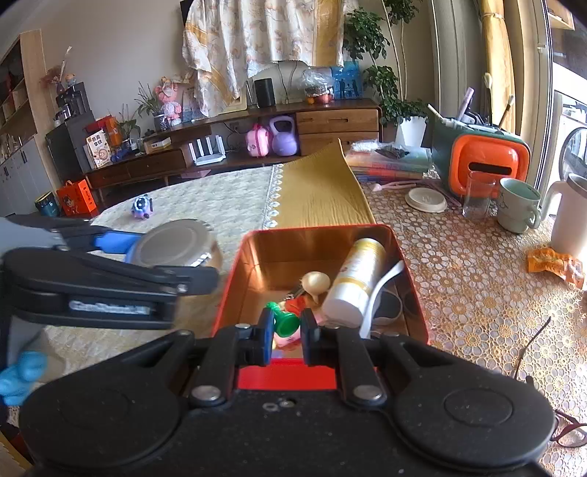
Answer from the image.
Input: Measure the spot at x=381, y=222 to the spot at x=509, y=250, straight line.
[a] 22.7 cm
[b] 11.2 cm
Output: [a] 22.7 cm
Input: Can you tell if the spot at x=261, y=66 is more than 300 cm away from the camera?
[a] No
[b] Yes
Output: [a] No
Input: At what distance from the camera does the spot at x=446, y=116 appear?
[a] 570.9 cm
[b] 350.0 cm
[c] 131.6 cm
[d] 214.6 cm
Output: [c] 131.6 cm
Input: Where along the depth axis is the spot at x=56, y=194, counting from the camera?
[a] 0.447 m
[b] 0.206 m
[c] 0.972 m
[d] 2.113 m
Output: [d] 2.113 m
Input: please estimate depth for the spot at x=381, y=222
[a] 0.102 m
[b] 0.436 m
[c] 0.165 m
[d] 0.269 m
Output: [b] 0.436 m
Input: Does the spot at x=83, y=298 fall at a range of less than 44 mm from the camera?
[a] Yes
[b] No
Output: [b] No
